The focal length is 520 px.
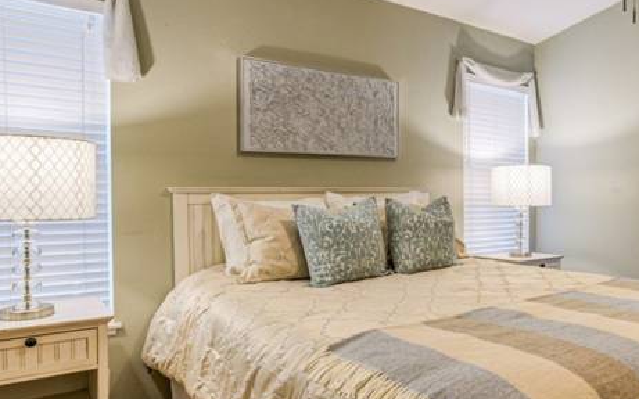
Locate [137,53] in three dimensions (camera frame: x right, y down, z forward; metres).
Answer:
(-0.84, -0.70, 2.68)

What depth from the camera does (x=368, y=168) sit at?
3.34 m

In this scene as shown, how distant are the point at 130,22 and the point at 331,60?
111cm

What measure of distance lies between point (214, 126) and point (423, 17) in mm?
1686

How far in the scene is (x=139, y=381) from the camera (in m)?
2.71

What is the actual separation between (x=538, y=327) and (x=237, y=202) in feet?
5.27

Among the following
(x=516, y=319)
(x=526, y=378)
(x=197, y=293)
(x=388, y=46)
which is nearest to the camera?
(x=526, y=378)

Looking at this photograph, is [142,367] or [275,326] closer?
[275,326]

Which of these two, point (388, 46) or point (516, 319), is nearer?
point (516, 319)

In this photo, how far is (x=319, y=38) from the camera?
10.4 ft

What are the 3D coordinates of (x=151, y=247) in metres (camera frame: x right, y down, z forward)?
(-0.79, 0.24, 2.73)

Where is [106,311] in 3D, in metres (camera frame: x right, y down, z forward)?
(-0.80, 0.43, 2.19)

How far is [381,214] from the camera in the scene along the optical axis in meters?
2.72

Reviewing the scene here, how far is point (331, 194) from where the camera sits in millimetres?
2916

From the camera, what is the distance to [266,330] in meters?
1.63

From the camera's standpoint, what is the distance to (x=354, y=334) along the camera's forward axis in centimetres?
142

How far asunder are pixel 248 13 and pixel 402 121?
118 cm

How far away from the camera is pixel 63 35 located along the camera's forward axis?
258 cm

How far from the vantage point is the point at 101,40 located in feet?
8.59

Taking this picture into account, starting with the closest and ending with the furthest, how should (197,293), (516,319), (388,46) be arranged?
(516,319) < (197,293) < (388,46)

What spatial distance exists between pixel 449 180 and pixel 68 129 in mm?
2351

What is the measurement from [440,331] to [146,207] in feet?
5.85

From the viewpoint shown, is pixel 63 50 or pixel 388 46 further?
pixel 388 46
